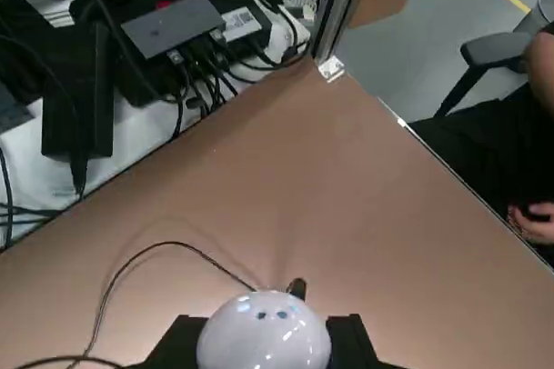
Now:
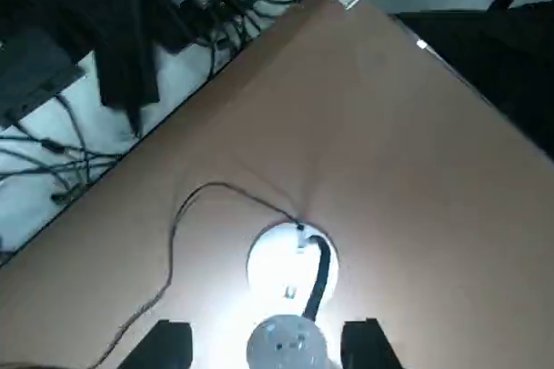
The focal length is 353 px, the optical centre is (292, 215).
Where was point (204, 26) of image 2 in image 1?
[174, 83]
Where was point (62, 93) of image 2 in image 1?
[2, 135]
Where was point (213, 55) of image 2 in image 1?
[180, 113]
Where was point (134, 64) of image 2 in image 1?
[86, 114]
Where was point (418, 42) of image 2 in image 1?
[399, 120]
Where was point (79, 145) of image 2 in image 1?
[5, 200]
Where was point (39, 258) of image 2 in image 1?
out of view
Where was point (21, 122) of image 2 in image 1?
out of view
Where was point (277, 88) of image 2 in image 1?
[248, 153]
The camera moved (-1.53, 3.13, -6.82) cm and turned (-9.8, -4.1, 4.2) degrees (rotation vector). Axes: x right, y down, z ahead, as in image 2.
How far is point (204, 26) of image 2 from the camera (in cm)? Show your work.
Match in image 1: (174, 83)
Lens distortion: small
Corrected for the turn = (174, 83) rotated by (9.8, 4.1, -4.2) degrees = (181, 22)
Parallax in x = 181 − 204 = -23 px
Pixels from centre = 181 − 292 = -111 px
Depth = (focal length × move right − pixels from centre × move ahead) / parallax = (353 × (-1.53) − (-111) × (-6.82)) / (-23) = (-540.09 − 757.02) / (-23) = -1297.11 / (-23) = 56.4 cm
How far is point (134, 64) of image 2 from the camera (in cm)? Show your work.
Match in image 1: (86, 114)
Lens distortion: small
Corrected for the turn = (86, 114) rotated by (9.8, 4.1, -4.2) degrees = (98, 66)
Parallax in x = 98 − 134 = -36 px
Pixels from centre = 98 − 292 = -194 px
Depth = (focal length × move right − pixels from centre × move ahead) / parallax = (353 × (-1.53) − (-194) × (-6.82)) / (-36) = (-540.09 − 1323.08) / (-36) = -1863.17 / (-36) = 51.8 cm
